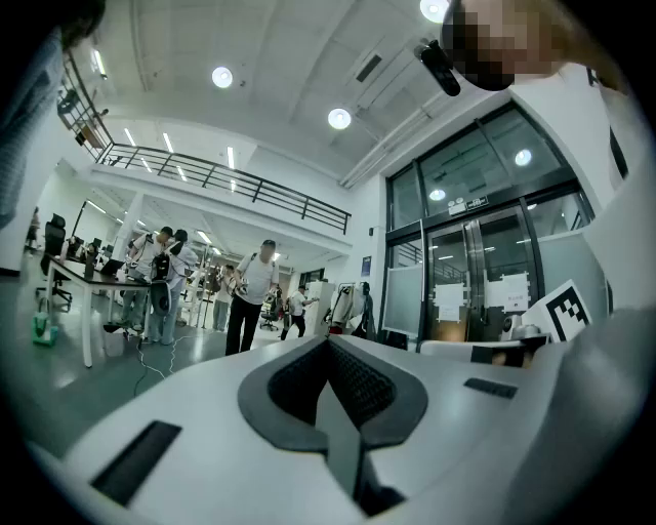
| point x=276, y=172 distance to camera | 3.84 metres |
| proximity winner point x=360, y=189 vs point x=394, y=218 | Point x=394, y=218 |
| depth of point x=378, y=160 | 3.60 metres |
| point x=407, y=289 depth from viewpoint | 2.72 metres |
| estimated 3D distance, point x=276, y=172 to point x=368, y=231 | 2.96 metres |
